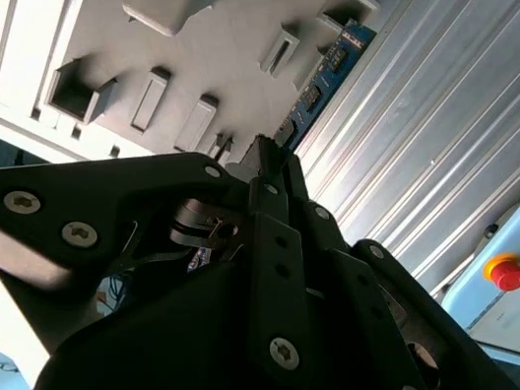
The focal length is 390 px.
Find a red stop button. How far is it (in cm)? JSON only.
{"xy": [506, 275], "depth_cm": 37.4}
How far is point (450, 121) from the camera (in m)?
0.36
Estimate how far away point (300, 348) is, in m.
0.07
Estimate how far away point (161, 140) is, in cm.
36.7
